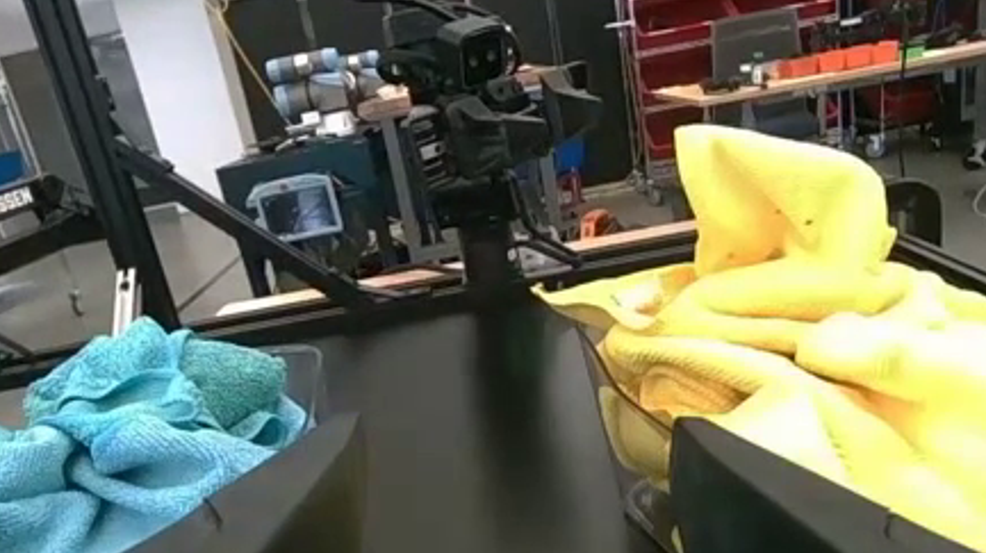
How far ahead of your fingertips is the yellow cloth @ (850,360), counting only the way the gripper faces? 154 mm
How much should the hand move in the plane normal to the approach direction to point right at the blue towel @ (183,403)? 143 mm left, 108 mm down
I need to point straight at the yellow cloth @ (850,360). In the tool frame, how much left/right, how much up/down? 134 mm right, 55 mm down
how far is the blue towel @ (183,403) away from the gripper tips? 285 mm
